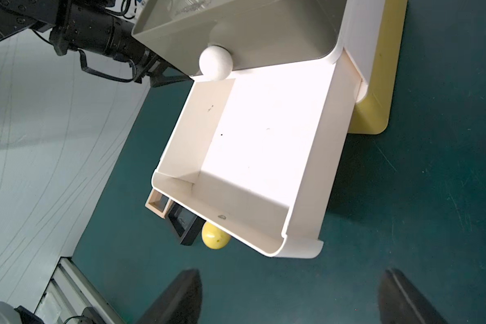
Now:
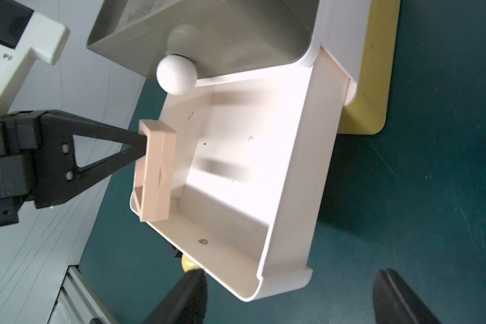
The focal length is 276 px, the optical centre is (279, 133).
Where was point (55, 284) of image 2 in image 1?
[45, 275]
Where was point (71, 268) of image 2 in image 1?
[63, 260]
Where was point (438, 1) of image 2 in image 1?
[436, 24]
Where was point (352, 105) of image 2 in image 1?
[362, 104]
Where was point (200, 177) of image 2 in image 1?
[215, 165]
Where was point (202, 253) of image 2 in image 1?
[224, 222]
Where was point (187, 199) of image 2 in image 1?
[202, 184]
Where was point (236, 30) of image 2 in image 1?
[280, 26]
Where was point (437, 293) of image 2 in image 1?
[431, 271]
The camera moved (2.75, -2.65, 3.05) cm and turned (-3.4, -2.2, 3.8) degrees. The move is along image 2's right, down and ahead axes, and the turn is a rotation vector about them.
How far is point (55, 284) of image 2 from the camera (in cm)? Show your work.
In image 1: (45, 275)
Lens distortion: small, but non-square pixels can throw off triangulation
Estimated depth ~ 63.1 cm
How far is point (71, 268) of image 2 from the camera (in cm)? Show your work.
In image 1: (63, 260)
Lens distortion: small, but non-square pixels can throw off triangulation
Estimated depth ~ 62.8 cm
